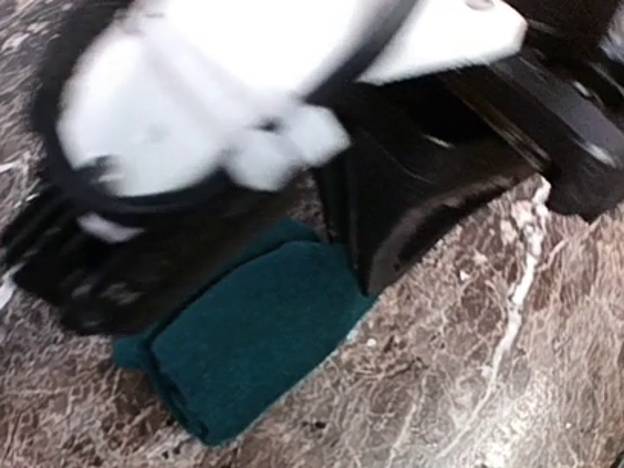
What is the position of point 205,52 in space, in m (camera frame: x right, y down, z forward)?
(-0.015, -0.026, 0.071)

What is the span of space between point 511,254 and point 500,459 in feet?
0.27

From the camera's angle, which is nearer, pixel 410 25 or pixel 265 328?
pixel 410 25

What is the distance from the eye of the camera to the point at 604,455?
0.567 feet

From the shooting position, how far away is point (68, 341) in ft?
0.54

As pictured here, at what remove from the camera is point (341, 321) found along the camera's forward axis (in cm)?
16.1

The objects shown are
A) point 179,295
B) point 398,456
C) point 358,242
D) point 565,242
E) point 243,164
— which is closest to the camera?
point 243,164

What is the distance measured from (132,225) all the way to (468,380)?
0.484 ft

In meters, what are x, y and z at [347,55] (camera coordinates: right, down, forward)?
(0.005, -0.023, 0.067)

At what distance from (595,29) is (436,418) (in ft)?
0.44

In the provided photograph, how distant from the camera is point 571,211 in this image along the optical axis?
0.07m

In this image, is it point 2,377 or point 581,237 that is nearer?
point 2,377

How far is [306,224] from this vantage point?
183 mm

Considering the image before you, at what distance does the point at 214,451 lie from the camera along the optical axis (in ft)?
0.51

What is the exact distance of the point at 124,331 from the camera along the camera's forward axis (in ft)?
0.28

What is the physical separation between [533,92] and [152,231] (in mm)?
60

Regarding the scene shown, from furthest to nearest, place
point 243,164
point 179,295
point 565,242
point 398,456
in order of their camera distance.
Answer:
point 565,242
point 398,456
point 179,295
point 243,164

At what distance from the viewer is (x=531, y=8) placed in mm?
79

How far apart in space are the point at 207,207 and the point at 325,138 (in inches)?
0.72

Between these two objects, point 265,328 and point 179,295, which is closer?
point 179,295

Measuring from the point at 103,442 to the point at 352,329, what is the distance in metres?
0.09

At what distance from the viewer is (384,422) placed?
16.8 centimetres

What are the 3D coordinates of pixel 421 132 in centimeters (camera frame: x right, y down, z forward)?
(2.0, -1.8, 9.2)
